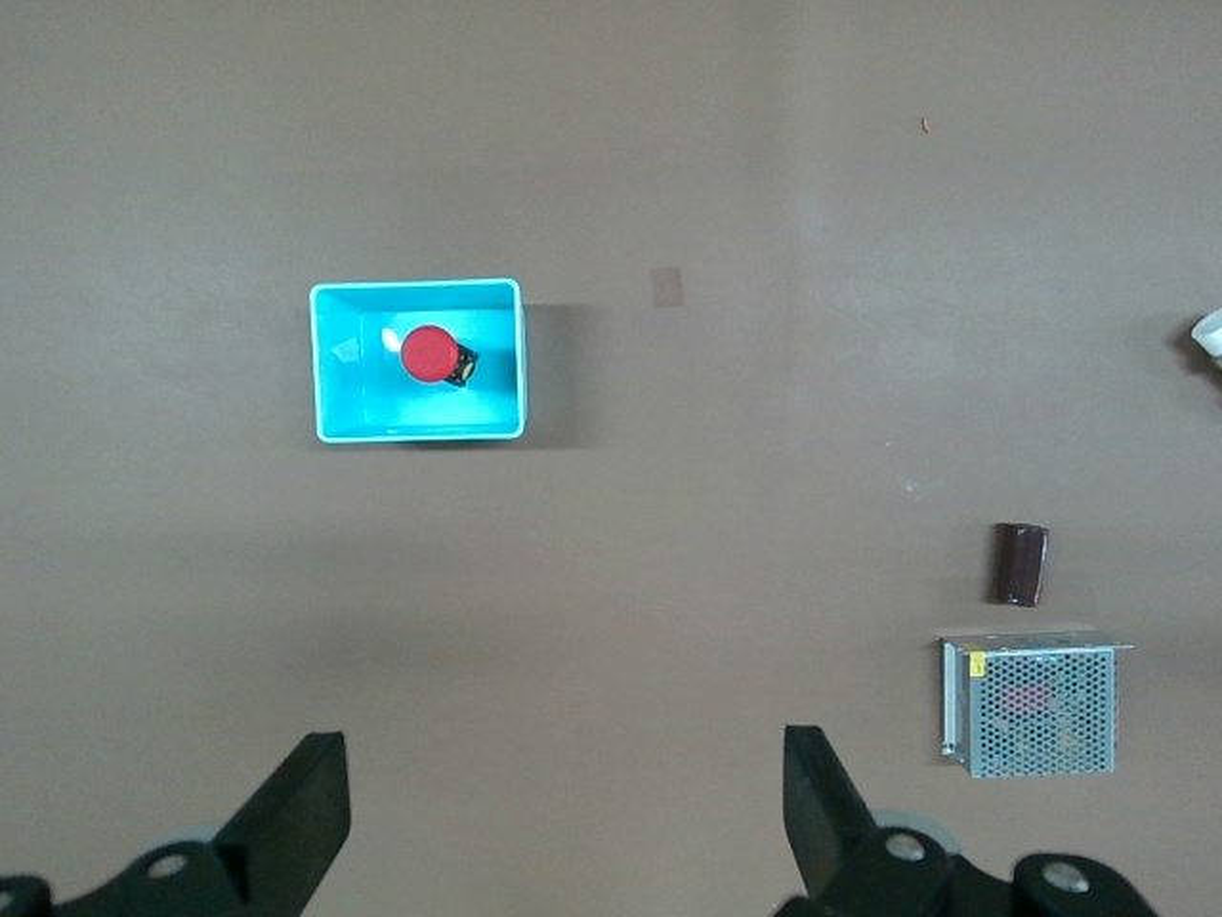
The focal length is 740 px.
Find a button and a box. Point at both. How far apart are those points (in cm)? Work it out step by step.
Button: pixel (430, 350), depth ≈ 49.7 cm
Box: pixel (344, 384), depth ≈ 54.7 cm
Gap in the image plane ≈ 7.8 cm
Depth gap = 54.7 - 49.7 = 5.0 cm
Total distance = sqrt(gap in the image plane^2 + depth gap^2) = sqrt(7.8^2 + 5.0^2) = 9.3 cm
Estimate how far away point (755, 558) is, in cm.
58.5
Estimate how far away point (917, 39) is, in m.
0.55
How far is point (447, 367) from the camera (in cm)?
49.9
